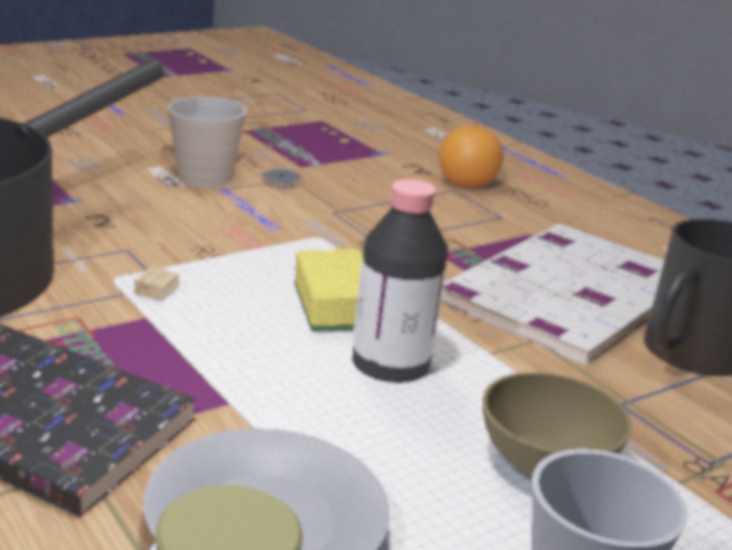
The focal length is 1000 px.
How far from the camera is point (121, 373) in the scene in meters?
0.702

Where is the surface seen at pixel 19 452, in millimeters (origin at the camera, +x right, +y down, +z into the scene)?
(-216, 111, 609)

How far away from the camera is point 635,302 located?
90.0 cm

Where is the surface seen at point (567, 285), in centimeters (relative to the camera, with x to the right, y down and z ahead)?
(17.9, 1.0, 91.7)

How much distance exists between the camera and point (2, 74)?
4.553ft

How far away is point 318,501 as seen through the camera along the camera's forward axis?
619 mm

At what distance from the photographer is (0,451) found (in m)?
0.609

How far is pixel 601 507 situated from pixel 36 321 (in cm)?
46.0

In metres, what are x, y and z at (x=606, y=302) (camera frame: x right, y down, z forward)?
(0.208, 0.024, 0.895)

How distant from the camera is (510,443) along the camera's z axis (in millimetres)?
644

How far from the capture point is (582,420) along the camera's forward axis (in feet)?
2.328

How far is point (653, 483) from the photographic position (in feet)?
1.830

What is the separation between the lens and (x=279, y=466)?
641mm
